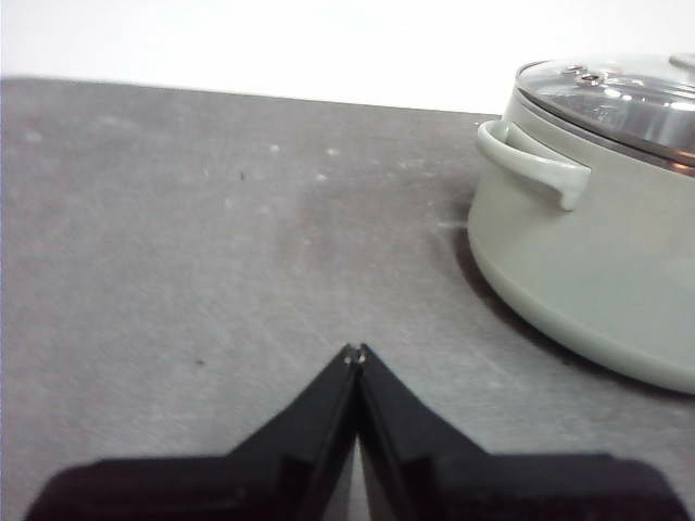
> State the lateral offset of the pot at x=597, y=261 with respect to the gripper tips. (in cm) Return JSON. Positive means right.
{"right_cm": 12.8}
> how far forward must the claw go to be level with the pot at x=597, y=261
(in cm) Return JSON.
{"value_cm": 13.0}
